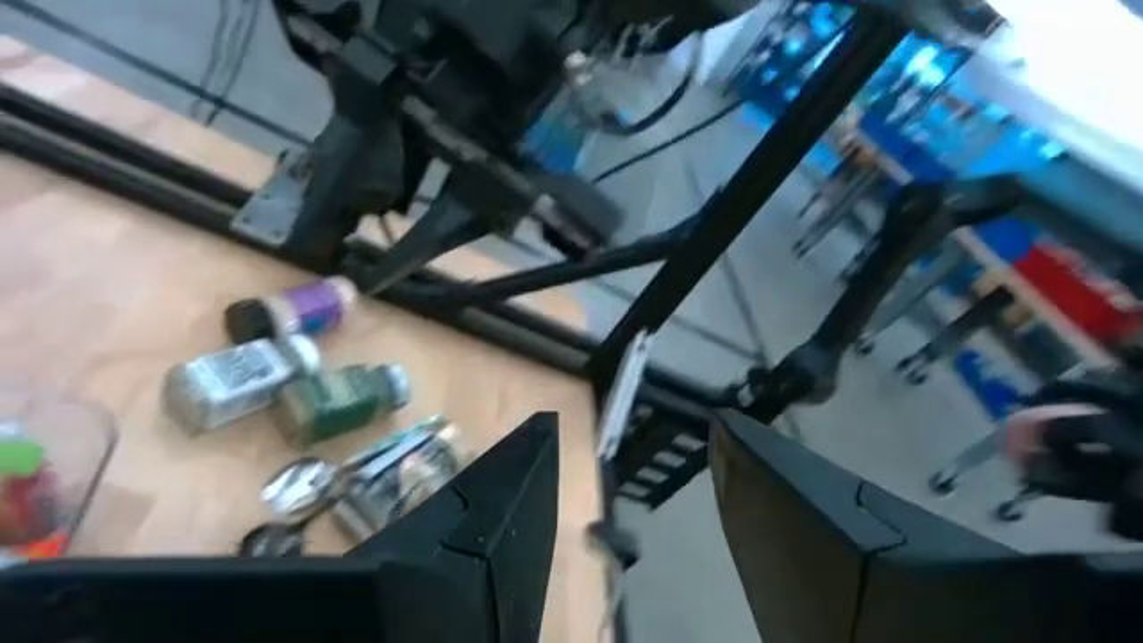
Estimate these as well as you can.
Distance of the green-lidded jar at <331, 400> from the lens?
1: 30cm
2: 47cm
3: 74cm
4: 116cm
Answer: 2
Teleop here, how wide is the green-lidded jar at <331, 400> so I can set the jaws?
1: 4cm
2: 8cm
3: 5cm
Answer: 3
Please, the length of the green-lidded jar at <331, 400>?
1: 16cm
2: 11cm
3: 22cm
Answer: 2
